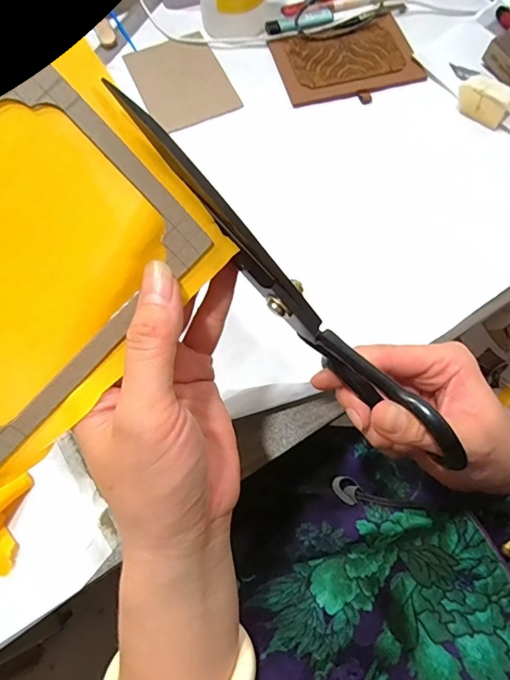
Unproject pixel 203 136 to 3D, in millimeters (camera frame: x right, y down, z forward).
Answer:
(-56, -219, 478)

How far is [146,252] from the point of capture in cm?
18.6

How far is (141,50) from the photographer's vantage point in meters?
0.53

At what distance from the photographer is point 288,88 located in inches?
19.58

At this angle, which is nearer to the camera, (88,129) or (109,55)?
(88,129)

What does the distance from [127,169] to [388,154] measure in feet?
1.34

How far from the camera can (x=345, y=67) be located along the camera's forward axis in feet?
1.64

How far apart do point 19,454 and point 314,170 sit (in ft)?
1.40

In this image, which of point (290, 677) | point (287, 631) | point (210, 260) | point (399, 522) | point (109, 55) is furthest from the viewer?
point (109, 55)

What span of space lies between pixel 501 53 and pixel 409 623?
1.828ft

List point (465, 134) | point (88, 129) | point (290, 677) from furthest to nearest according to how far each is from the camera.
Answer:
point (465, 134) → point (290, 677) → point (88, 129)

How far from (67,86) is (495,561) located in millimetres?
289

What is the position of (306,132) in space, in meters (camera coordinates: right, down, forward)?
(0.057, -0.230, 0.492)

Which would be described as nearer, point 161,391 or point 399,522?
point 161,391

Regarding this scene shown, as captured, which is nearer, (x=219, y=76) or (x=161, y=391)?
(x=161, y=391)

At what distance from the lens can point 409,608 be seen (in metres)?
0.23

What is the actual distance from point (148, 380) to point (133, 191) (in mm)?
76

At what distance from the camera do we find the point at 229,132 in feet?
1.59

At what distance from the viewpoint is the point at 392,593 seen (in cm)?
24.7

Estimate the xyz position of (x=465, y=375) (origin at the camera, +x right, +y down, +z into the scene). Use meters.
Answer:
(0.121, 0.020, 0.255)

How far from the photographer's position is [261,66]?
0.51m

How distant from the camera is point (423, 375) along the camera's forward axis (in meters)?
0.26

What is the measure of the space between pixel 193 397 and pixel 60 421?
6.1cm
